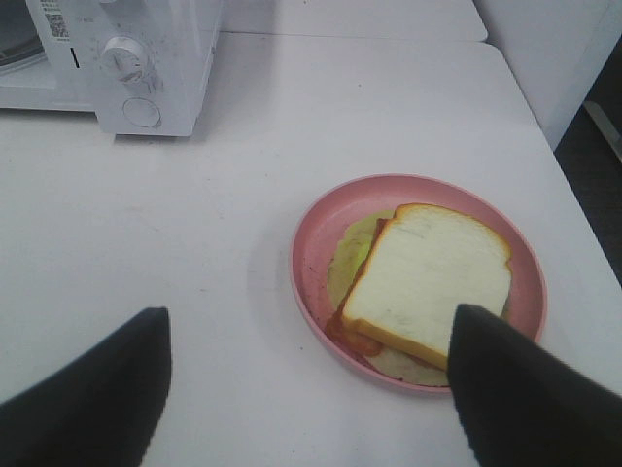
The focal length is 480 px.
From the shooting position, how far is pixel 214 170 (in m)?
0.502

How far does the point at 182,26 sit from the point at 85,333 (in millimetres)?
276

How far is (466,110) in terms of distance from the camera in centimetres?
59.1

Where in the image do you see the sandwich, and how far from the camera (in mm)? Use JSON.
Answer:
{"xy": [427, 280], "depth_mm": 367}

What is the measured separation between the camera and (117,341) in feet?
0.316

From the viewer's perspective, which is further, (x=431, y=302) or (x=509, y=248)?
(x=509, y=248)

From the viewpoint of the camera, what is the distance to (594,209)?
150.8cm

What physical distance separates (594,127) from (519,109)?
1.441m

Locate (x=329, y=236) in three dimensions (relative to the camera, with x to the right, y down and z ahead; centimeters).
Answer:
(1.7, 2.0, 43.6)

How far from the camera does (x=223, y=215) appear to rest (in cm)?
46.3

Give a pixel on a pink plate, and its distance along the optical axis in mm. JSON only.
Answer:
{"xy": [313, 254], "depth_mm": 424}

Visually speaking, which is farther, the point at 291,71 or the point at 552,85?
the point at 291,71

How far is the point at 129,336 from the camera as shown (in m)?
0.098

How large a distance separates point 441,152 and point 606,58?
0.192 m

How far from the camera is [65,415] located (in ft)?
0.235

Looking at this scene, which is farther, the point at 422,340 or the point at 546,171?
the point at 546,171

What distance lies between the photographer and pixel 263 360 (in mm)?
370

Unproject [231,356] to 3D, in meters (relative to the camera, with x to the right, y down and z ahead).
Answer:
(-0.060, 0.108, 0.371)

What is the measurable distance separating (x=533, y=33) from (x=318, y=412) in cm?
52.4
